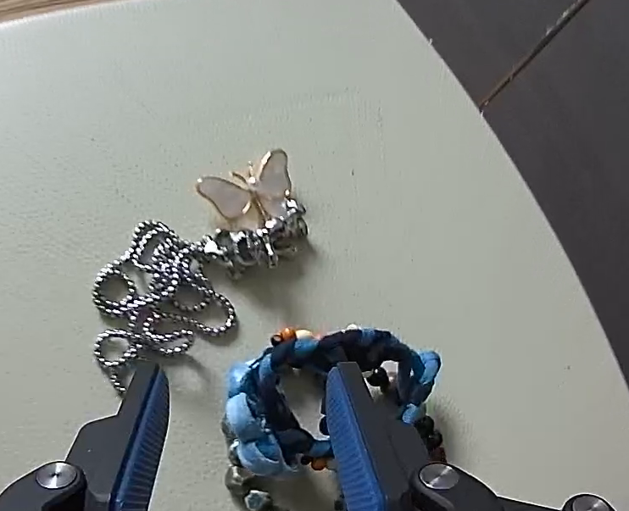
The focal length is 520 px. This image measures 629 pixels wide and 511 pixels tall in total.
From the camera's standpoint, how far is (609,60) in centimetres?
50.5

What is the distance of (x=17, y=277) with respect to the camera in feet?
0.521

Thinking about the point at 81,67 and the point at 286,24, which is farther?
the point at 286,24

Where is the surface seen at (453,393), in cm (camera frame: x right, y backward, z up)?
(5.9, -20.9, -5.8)

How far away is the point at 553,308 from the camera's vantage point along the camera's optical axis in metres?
0.250

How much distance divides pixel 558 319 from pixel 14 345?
0.802 feet

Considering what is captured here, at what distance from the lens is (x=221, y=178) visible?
198mm

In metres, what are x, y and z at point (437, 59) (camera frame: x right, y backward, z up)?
(0.076, -0.293, 0.116)

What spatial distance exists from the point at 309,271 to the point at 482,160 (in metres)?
0.128

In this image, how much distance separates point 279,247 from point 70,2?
2.655 feet

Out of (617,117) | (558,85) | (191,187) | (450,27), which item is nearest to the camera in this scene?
(191,187)

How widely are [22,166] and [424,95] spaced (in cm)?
20.5

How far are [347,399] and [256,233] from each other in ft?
0.328

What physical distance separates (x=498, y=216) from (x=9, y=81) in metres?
0.241

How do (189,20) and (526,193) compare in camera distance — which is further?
(526,193)

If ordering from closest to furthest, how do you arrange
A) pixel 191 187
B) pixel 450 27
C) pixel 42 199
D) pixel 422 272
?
pixel 42 199, pixel 191 187, pixel 422 272, pixel 450 27

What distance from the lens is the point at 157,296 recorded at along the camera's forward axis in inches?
6.78

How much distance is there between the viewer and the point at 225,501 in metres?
0.159

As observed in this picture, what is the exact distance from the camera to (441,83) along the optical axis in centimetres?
28.4

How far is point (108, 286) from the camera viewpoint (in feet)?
0.561

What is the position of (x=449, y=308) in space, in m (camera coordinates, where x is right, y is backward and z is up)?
(0.060, -0.225, -0.024)

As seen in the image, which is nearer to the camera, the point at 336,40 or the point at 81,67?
the point at 81,67

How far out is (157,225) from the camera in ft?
0.611
